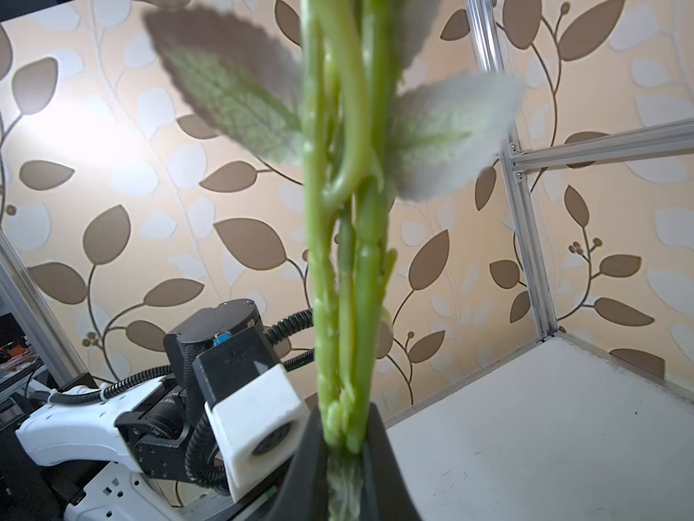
In this photo, does pixel (89, 177) lie less than 40 inches from the point the shot was taken from? (Y/N)
Y
In this photo, does pixel (470, 351) lie less than 60 inches from the point the shot was taken from? (Y/N)
Y
In this photo, does pixel (70, 146) lie less than 9.5 inches from the point the shot was taken from? (Y/N)
N
